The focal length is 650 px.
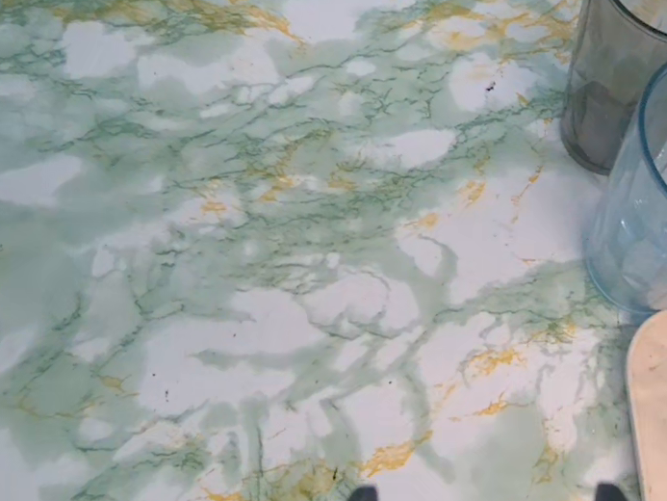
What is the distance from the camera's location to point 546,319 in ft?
1.151

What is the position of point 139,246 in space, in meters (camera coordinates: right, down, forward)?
(-0.100, -0.006, 0.391)

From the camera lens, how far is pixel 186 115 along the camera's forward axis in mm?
416

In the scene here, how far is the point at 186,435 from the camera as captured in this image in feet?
1.165

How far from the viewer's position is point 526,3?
42.2 cm

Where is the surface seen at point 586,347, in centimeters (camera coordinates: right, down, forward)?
(13.9, 4.9, 34.3)

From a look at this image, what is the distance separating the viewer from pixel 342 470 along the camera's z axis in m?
0.340

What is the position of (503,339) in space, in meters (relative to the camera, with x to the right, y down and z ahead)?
(0.095, 0.044, 0.350)

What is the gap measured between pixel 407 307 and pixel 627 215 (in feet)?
0.453

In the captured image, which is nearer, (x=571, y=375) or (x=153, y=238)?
(x=571, y=375)

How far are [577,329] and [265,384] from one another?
16.7 cm

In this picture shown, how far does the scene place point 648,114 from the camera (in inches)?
9.46

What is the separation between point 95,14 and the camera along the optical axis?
0.448 metres

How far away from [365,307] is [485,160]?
110mm

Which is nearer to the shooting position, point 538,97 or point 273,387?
point 273,387

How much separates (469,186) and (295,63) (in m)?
0.137

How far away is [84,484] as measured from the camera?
13.94 inches

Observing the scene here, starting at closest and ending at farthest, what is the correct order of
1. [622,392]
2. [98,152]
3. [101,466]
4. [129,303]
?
[622,392] → [101,466] → [129,303] → [98,152]

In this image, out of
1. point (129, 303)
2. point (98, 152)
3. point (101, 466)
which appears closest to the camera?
point (101, 466)

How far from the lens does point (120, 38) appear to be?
44.0cm

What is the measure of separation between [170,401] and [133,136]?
14.8cm

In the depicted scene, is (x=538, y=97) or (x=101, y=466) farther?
(x=538, y=97)

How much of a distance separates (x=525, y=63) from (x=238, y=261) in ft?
0.701
